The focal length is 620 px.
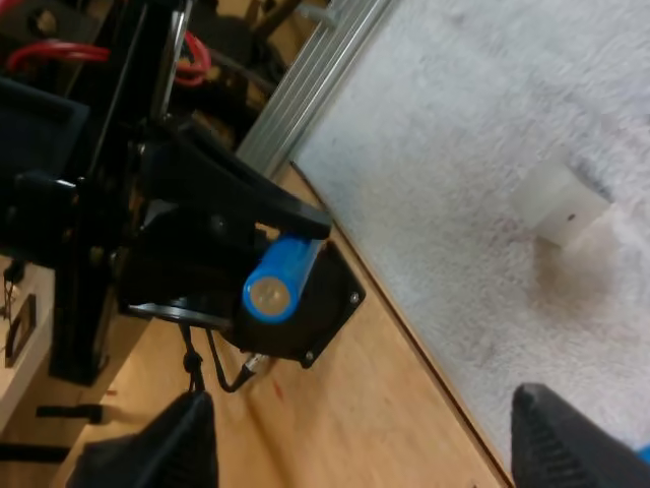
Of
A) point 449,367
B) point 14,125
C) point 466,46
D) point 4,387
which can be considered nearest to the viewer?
point 14,125

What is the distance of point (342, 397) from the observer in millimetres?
507

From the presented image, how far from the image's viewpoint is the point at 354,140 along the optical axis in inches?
22.97

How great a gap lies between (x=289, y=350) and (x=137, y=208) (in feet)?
1.079

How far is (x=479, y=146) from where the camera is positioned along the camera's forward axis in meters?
0.463

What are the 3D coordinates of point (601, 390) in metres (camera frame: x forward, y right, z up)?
(0.349, 0.151, -0.077)

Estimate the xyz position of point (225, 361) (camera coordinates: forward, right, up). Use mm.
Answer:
(652, -112, -113)

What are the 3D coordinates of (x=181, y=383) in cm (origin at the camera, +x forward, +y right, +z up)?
(71.8, -17.5, -15.0)

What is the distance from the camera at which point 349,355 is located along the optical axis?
513 mm

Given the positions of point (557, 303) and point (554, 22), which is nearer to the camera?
point (557, 303)

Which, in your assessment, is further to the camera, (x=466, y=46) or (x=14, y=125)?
(x=466, y=46)

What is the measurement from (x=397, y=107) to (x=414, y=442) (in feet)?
0.934

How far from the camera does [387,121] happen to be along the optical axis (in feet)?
1.816

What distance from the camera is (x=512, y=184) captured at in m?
0.431

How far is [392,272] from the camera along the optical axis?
19.61 inches

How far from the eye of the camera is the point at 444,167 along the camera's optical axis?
48.6 cm

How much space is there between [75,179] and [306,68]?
485 mm

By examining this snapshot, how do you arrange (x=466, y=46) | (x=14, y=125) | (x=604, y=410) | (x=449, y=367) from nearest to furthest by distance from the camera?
(x=14, y=125), (x=604, y=410), (x=449, y=367), (x=466, y=46)

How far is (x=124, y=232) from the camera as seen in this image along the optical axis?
0.743 feet

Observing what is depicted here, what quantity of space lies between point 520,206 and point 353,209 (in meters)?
0.203

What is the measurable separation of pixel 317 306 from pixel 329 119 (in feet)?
0.693

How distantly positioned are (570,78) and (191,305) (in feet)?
1.036
